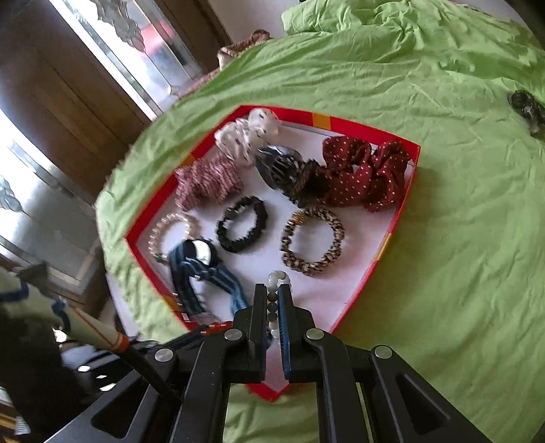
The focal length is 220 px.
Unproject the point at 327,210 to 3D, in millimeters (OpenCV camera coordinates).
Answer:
(48, -10, 193)

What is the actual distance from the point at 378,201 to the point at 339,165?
5.1 centimetres

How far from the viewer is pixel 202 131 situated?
34.2cm

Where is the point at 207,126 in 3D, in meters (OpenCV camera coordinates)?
(-0.115, -0.170, 0.356)

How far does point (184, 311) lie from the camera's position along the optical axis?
177 millimetres

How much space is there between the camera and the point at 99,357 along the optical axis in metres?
0.101

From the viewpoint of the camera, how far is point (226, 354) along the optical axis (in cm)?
6.6

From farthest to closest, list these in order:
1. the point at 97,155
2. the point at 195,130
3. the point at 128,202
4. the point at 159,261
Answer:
the point at 97,155
the point at 195,130
the point at 128,202
the point at 159,261

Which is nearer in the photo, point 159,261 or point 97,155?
point 159,261

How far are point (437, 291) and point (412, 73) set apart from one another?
0.401m

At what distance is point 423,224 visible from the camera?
169mm

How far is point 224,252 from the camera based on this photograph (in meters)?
0.213

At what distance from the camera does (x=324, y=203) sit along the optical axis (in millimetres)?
195

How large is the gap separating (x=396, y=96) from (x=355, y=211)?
9.16 inches

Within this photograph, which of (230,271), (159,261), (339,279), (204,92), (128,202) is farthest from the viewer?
(204,92)

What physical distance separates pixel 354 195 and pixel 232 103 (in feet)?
1.016

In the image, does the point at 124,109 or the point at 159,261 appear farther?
the point at 124,109

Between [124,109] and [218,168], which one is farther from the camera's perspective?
[124,109]

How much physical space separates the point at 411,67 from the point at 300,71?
236mm

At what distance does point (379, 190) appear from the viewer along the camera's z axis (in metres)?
0.173

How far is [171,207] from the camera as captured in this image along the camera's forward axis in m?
0.273

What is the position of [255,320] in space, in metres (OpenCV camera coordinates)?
(-0.007, 0.042, 0.088)

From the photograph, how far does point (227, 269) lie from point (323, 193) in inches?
4.29
